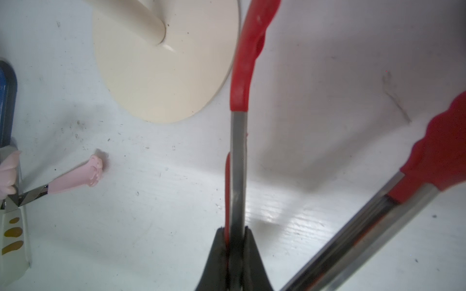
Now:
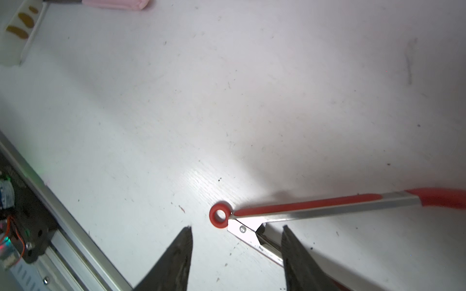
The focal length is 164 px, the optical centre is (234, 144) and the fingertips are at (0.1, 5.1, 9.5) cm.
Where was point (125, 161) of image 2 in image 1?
out of view
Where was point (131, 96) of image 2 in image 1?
[135, 254]
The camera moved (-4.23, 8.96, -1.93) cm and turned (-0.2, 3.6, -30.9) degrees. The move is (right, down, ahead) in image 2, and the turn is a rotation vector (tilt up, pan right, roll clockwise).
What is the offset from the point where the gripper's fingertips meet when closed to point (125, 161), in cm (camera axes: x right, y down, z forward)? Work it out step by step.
Match in image 1: out of view, so can't triangulate
Estimated depth ≈ 19.4 cm
Right of the camera ≈ -13.0 cm
Down from the camera ≈ 1.9 cm
From the fingertips = (right, down, depth) - fingertips = (-13.0, 1.9, 19.4) - (0.1, 5.1, 9.5) = (-13.1, -3.2, 9.9) cm
Is that point where the fingertips would close? no
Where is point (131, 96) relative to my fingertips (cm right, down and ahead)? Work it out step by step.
Match in image 1: (135, 254)
Lens distortion: small, but non-square pixels can throw off triangulation
Estimated depth ≈ 19.0 cm
Right of the camera ≈ -12.0 cm
Down from the camera ≈ -5.2 cm
From the fingertips = (right, down, depth) - fingertips = (-12.0, -5.2, 19.0) - (0.1, 5.1, 9.5) = (-12.1, -10.3, 9.5) cm
Is that point where the fingertips would close? no
